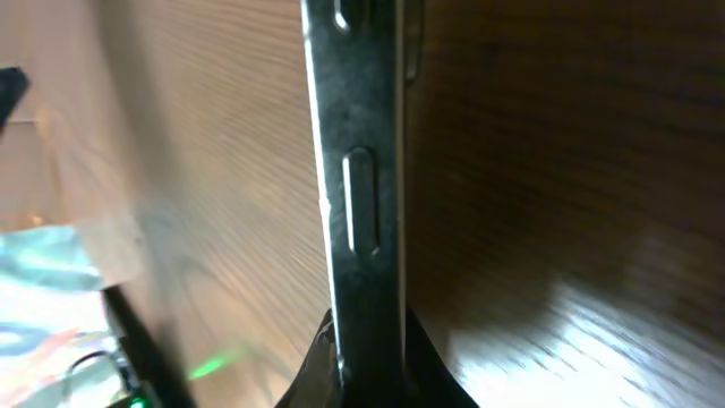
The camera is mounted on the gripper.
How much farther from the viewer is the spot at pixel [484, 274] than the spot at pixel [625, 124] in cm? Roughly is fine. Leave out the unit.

3

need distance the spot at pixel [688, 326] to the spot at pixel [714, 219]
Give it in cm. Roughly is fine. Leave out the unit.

2

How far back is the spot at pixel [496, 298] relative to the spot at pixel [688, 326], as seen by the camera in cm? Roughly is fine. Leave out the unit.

3

